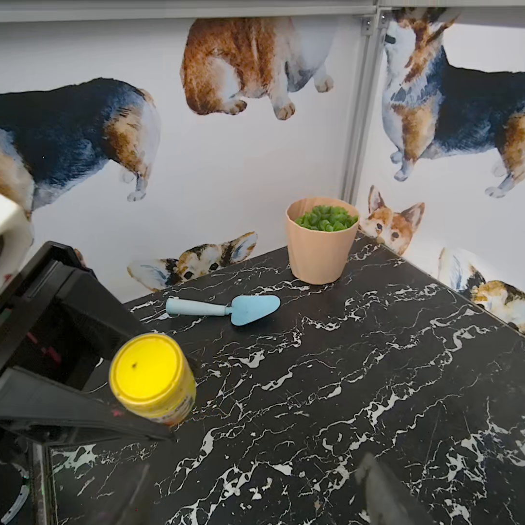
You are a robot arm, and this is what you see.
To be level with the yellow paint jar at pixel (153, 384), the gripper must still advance 39 mm.
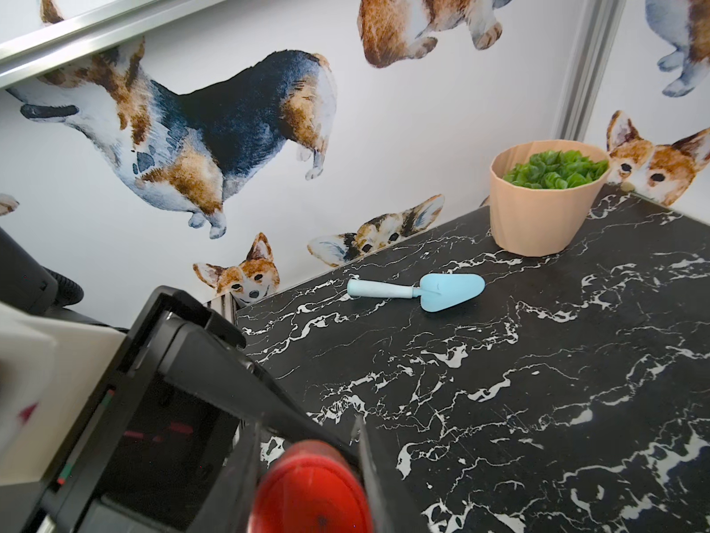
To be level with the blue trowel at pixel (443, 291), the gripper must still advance 323 mm.
